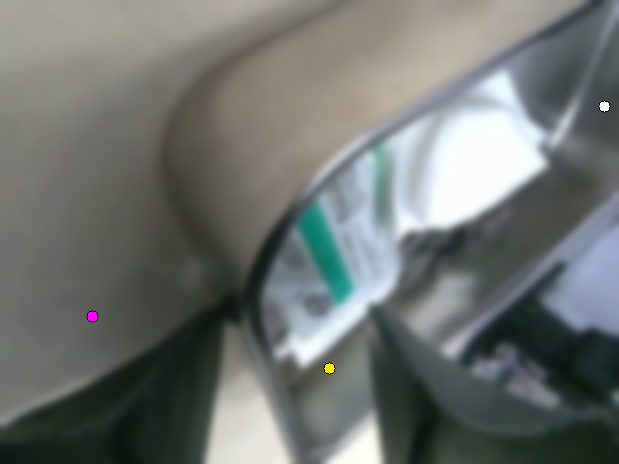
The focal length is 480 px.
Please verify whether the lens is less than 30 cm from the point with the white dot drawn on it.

yes

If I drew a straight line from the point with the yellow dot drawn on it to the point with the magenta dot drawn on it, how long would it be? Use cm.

About 10.9 cm apart.

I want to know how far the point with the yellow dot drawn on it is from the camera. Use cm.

20.3 cm, roughly.

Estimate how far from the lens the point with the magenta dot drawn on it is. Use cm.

About 12.2 cm.

